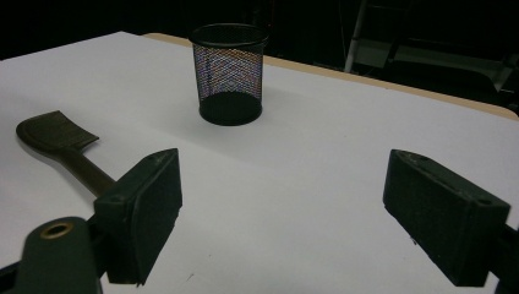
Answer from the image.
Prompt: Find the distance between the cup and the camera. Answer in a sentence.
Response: The picture puts the cup at a depth of 26 cm.

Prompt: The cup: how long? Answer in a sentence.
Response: Based on the photo, the length of the cup is estimated at 12 cm.

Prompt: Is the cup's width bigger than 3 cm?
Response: Yep.

